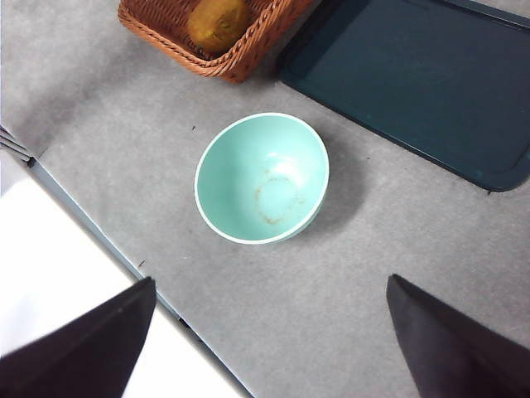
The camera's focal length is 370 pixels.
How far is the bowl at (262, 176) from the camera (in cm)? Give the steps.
Real span ≈ 11.6 cm
Edges: (261, 114), (261, 243)
Apparent span = 243 − 114 = 129 px
Depth = focal length × real span / apparent span = 370 × 11.6 / 129 = 33.3 cm
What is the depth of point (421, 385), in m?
0.10
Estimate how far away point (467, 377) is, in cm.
8.0
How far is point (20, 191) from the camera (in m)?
0.47
